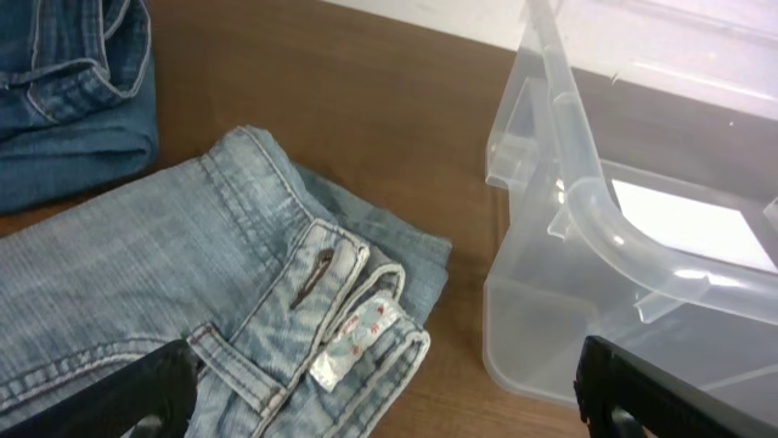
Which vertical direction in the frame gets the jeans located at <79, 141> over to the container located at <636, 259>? down
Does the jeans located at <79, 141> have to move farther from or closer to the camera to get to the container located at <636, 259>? closer
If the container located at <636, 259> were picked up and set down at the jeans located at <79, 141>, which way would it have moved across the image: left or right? left
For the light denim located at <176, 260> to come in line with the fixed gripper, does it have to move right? yes
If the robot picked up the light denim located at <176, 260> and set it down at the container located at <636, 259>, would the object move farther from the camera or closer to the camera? closer
